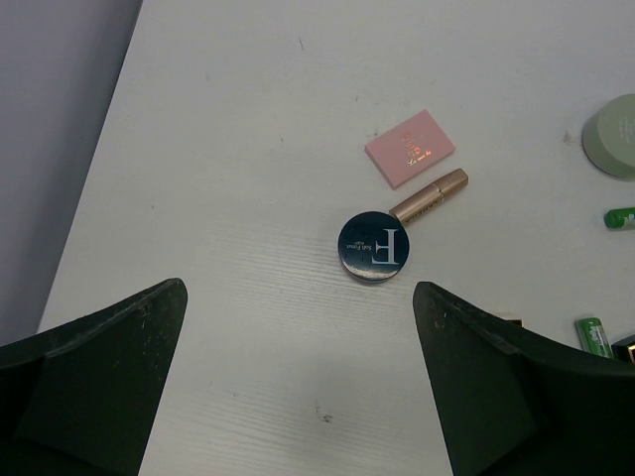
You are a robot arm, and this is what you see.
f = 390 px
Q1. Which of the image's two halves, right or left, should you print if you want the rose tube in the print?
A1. right

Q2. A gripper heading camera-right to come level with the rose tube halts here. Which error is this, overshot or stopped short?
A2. stopped short

